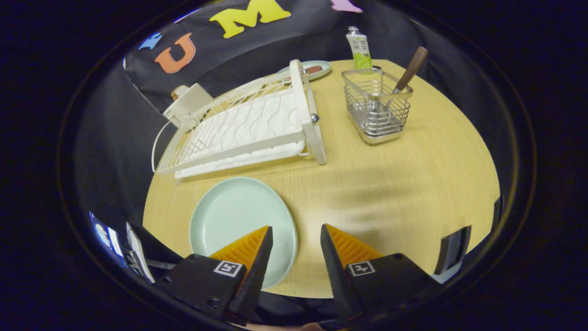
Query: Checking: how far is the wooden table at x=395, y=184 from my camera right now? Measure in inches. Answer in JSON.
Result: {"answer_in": 6}
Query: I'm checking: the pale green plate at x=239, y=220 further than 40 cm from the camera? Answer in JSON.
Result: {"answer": false}
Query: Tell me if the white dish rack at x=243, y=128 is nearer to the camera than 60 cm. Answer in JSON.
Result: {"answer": true}
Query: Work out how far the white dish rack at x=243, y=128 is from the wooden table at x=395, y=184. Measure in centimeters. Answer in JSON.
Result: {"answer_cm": 33}
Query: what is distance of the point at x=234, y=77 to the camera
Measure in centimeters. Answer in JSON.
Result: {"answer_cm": 59}
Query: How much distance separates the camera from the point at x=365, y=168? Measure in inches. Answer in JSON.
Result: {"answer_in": 8}
